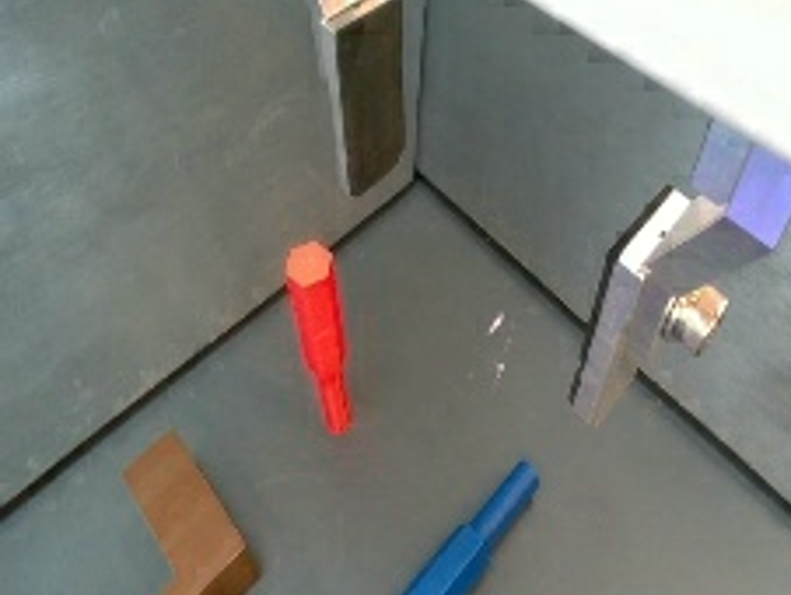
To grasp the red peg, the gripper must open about 2 cm.
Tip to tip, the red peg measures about 10 cm.
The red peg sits 25 cm from the camera.
